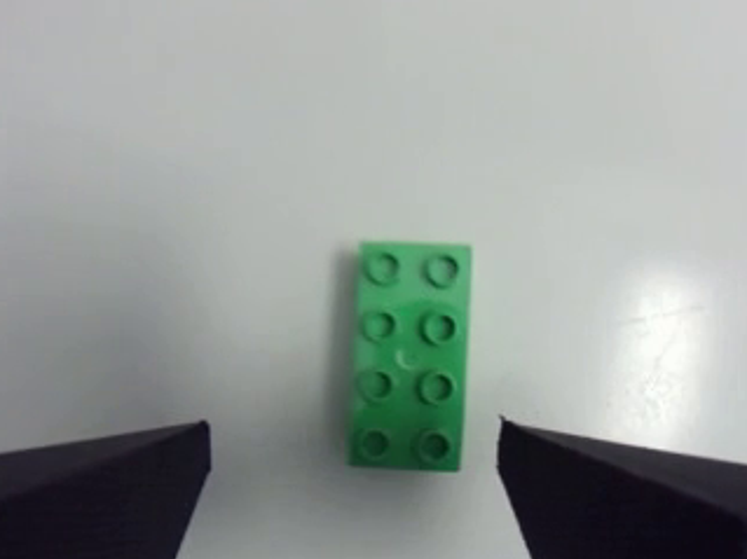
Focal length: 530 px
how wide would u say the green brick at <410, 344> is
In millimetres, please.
31 millimetres
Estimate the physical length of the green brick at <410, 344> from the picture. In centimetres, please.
6.3 centimetres
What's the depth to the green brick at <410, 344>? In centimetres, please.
14.7 centimetres
